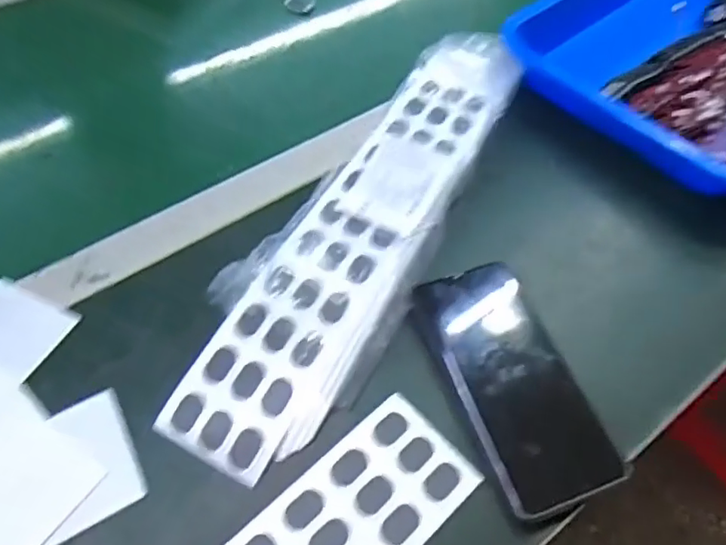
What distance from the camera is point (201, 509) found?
1.036ft

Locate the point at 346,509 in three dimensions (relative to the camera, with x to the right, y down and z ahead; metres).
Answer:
(-0.010, 0.134, 0.320)

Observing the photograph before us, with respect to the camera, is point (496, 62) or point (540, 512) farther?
point (496, 62)

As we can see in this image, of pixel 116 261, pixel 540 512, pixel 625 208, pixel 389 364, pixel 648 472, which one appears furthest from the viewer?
pixel 648 472

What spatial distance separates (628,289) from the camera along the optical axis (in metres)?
0.413

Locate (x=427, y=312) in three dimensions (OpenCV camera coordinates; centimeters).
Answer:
(4.4, 2.8, 38.9)

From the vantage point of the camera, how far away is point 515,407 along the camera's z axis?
35.7 centimetres

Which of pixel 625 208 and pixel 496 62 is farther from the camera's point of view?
pixel 496 62

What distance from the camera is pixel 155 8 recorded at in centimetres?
68.1

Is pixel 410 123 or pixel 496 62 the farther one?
pixel 496 62

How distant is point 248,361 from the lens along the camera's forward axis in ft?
1.163

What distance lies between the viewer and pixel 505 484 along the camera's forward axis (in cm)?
32.8

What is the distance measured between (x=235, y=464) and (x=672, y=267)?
1.118 feet

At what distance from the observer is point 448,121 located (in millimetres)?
476

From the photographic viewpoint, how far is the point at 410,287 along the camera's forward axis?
15.41 inches

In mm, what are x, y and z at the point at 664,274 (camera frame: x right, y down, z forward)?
(224, 1, 422)

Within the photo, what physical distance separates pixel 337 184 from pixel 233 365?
15.8cm

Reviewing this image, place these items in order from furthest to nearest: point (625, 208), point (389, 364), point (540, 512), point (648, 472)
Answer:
point (648, 472) → point (625, 208) → point (389, 364) → point (540, 512)

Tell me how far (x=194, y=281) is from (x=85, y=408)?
0.108 m

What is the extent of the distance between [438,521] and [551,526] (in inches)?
2.51

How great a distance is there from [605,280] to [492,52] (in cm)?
24.8

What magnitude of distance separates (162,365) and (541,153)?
13.68 inches

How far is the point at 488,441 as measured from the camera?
34.4 cm
